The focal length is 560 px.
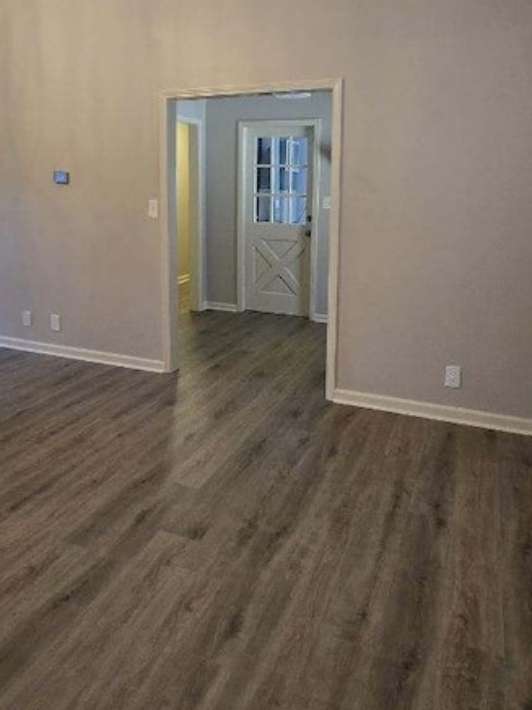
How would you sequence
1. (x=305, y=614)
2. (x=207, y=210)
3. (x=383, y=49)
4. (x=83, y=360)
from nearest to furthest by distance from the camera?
(x=305, y=614)
(x=383, y=49)
(x=83, y=360)
(x=207, y=210)

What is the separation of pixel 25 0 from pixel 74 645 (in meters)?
4.09

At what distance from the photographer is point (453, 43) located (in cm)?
284

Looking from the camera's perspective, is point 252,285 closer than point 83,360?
No

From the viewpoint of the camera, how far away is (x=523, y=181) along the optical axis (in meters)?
2.94

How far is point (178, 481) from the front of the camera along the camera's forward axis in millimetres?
2815

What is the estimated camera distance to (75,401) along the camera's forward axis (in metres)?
3.70

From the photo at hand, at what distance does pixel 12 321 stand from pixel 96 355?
0.88 metres

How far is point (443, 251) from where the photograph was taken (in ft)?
10.5

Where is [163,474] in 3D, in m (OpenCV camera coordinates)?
(-0.50, 0.55, 2.87)

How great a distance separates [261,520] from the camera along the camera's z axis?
2.53m

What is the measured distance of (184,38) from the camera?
336 cm

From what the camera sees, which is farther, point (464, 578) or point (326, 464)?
point (326, 464)

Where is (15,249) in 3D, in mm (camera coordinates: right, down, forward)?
(-2038, -886, 4407)

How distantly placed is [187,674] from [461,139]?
2771 mm

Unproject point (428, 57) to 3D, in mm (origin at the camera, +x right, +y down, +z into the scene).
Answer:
(920, -1685, 2902)

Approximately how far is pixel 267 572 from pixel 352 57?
2.71 meters

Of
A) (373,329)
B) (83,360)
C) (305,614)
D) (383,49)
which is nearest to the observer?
(305,614)

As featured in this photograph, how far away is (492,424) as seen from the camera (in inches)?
134

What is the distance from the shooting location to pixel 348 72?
3.07 meters

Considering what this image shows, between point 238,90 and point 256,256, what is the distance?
2.54 m

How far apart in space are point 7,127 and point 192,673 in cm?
396

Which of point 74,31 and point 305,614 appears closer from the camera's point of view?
point 305,614
